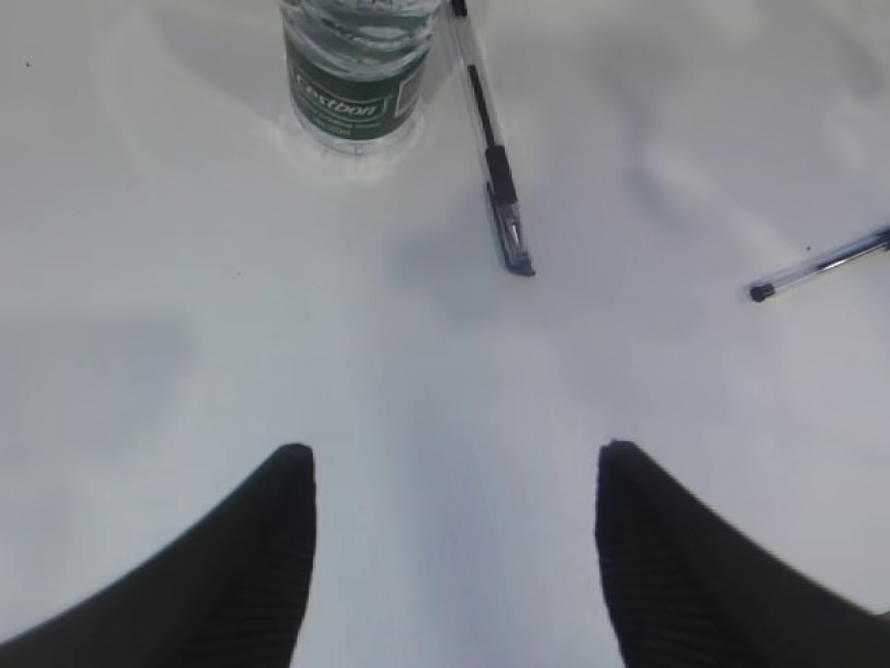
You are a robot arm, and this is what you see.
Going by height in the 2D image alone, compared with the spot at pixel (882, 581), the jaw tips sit higher.
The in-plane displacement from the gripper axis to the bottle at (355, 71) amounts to 4 centimetres left and 6 centimetres up.
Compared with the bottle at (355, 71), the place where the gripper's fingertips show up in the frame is lower.
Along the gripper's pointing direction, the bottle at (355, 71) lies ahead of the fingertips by 17 centimetres.
